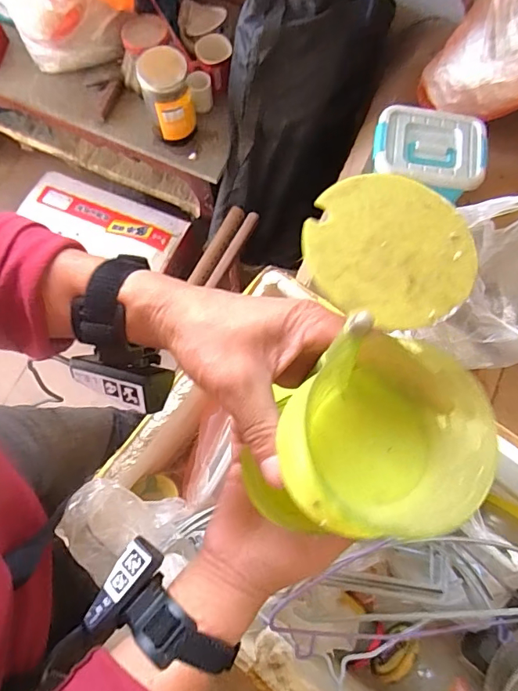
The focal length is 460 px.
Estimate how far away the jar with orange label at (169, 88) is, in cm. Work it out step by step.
Opposite edges: (158, 45), (175, 143)
Actual size: about 19.9 cm
Size in pixels = sqrt((175 - 158)^2 + (143 - 45)^2) = 99 px
Depth = focal length * actual size / size in pixels = 460 * 19.9 / 99 = 92.5 cm
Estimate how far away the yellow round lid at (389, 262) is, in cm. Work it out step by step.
Opposite edges: (302, 252), (476, 252)
Actual size: about 8.3 cm
Size in pixels = 476 - 302 = 174 px
Depth = focal length * actual size / size in pixels = 460 * 8.3 / 174 = 21.9 cm
